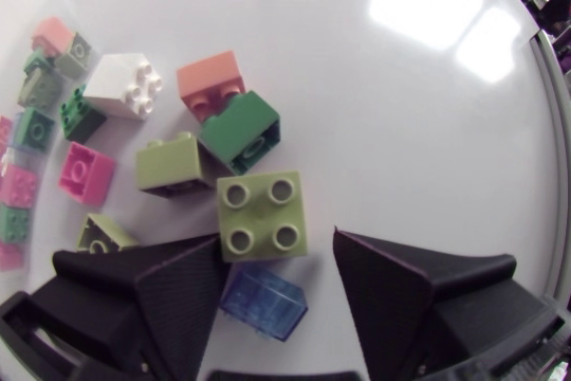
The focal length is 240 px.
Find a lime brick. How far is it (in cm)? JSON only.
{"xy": [260, 216], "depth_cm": 8.0}
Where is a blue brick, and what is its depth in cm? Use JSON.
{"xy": [262, 302], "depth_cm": 8.4}
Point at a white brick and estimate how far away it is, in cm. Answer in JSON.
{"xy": [129, 86], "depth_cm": 10.8}
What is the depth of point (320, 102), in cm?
13.5
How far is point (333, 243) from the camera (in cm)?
10.6
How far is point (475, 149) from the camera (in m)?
0.13
